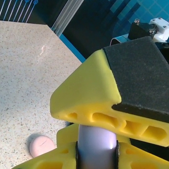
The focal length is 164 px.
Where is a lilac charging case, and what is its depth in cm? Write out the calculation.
Location: (96, 156)
Endpoints: (79, 158), (114, 160)
Size in the image = √((114 - 79)² + (160 - 158)²) = 35 px
True size ≈ 1.6 cm
Distance = focal length × true size / size in the image = 164 × 1.6 / 35 = 7.5 cm
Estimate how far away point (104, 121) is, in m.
0.074
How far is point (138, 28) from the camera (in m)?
0.161
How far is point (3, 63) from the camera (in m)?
0.404
